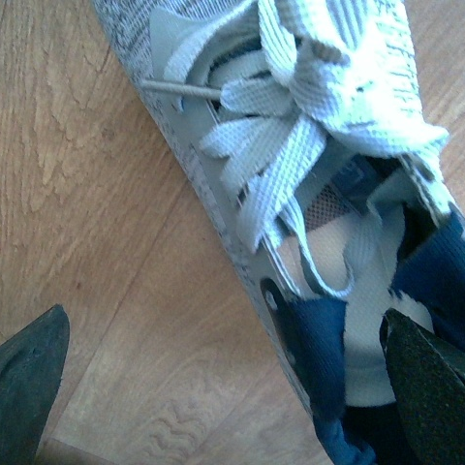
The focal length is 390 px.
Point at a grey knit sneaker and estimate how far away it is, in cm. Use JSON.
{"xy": [283, 104], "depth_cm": 8.3}
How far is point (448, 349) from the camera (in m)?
0.08
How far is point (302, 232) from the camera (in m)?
0.09
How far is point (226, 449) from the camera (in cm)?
30.3
